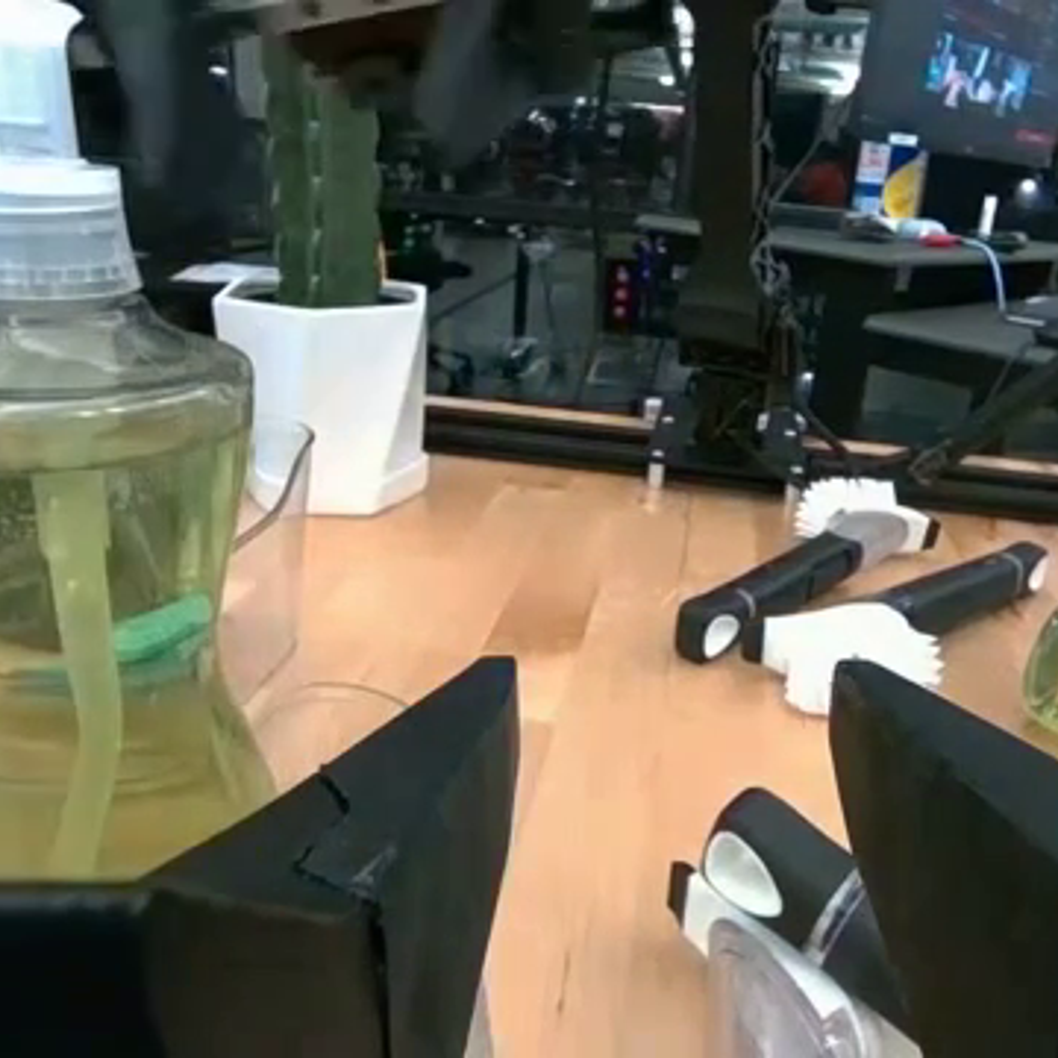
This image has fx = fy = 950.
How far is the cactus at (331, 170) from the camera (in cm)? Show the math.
Actual size ≈ 6.3 cm
Edge pixels: (268, 173), (374, 169)
Size in pixels = √((374 − 268)² + (173 − 169)²) = 106 px
Distance = focal length × actual size ÷ size in pixels = 950 × 6.3 ÷ 106 = 56.5 cm
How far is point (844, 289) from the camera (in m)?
1.447
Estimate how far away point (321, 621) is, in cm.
50.4
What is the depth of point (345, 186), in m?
0.577
